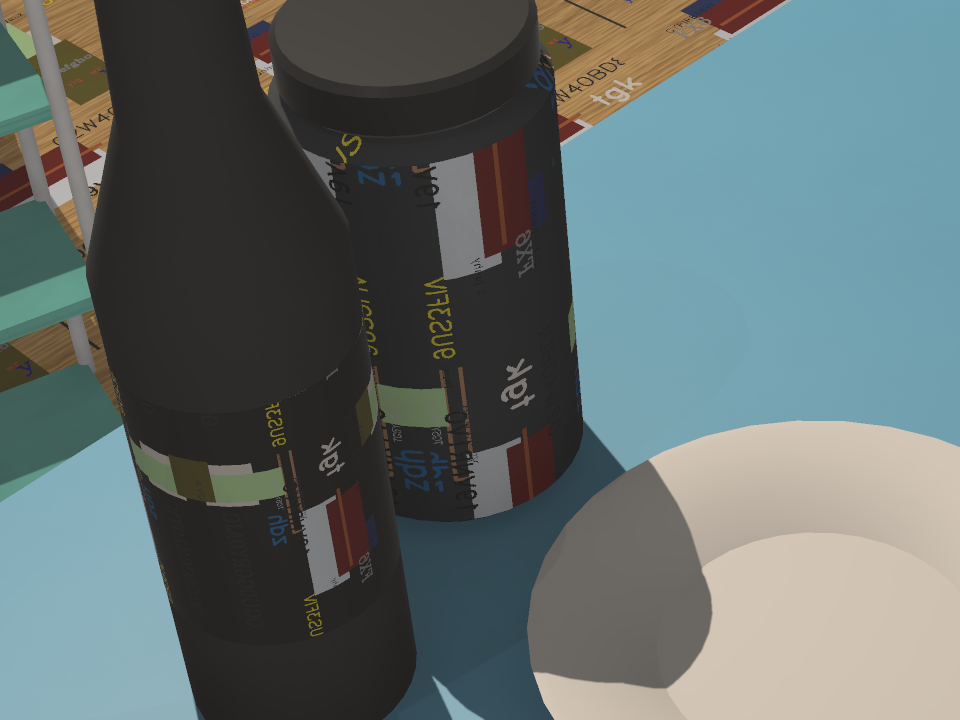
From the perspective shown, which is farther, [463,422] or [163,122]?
[463,422]

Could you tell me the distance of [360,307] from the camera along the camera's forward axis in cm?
52.3

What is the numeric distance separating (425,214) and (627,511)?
10.7 centimetres

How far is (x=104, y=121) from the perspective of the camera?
8.057 feet

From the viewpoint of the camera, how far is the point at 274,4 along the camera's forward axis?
2.611 m

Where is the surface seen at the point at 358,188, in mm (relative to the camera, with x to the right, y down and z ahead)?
(-30, -42, 560)

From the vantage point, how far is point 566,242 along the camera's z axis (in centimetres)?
60.7

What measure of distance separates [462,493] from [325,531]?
0.093m

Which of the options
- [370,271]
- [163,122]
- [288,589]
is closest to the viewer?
[163,122]

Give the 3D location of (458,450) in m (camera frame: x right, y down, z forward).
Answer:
(-0.006, 0.024, 0.613)

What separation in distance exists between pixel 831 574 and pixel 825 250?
146 mm

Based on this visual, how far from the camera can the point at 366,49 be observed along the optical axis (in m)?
0.557

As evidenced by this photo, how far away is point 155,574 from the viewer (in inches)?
24.90

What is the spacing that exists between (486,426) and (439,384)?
2.1 cm

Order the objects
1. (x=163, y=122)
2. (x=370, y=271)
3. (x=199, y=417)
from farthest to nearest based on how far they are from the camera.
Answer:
(x=370, y=271) → (x=199, y=417) → (x=163, y=122)

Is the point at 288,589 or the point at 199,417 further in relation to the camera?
the point at 288,589

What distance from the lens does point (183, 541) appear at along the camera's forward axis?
0.538 m

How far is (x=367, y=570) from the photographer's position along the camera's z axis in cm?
55.3

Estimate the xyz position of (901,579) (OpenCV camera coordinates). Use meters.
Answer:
(0.111, 0.058, 0.600)

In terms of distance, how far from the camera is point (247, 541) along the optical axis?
530 mm

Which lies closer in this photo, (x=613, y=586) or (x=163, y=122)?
(x=163, y=122)

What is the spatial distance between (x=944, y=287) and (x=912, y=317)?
0.058ft

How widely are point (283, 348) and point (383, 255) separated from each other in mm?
79
